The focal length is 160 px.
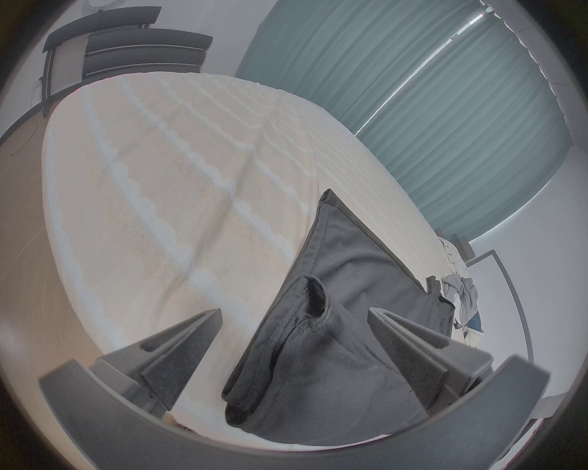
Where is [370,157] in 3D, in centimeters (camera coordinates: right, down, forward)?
(45.4, -46.0, 82.4)

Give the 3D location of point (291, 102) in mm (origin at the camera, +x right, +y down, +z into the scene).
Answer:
(-9, -550, 541)

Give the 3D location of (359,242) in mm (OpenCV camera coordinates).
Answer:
(104, 12, 240)

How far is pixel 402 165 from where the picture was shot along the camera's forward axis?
1.272 meters

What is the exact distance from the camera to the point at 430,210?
1.343m

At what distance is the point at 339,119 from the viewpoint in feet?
4.329

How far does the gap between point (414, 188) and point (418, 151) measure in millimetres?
363

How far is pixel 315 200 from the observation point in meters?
0.235

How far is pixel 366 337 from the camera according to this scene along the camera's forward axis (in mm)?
147

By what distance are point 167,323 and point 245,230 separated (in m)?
0.100

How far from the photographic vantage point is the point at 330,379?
0.353 ft

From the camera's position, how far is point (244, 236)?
144 millimetres

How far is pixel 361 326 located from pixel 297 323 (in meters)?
0.080

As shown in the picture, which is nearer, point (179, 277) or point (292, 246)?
point (179, 277)

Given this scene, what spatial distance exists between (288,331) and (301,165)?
10.02 inches

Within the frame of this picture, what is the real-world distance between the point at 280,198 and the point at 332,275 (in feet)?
0.369

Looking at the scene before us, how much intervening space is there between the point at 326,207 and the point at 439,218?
1.885 m

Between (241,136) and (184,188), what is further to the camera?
(241,136)

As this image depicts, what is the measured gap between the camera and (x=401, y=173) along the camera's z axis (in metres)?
1.317

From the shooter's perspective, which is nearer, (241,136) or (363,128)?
(241,136)

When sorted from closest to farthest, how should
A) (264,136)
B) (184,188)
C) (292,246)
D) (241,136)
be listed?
(184,188) < (292,246) < (241,136) < (264,136)

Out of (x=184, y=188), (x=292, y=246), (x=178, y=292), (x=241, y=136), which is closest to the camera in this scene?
(x=178, y=292)

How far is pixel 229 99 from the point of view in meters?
0.279
